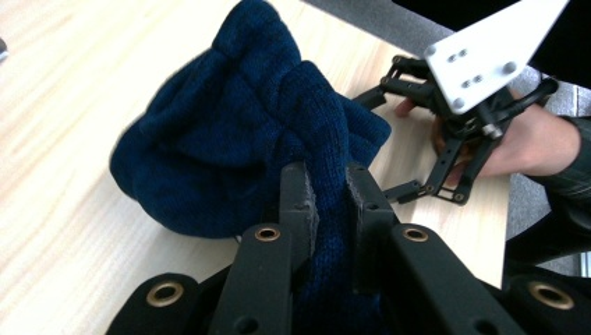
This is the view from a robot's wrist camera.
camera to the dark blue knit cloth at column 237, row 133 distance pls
about 15.3 cm
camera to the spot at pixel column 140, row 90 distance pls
about 28.8 cm
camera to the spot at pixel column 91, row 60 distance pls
about 29.0 cm
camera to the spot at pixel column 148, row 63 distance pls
about 30.2 cm
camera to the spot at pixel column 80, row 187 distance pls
about 24.1 cm
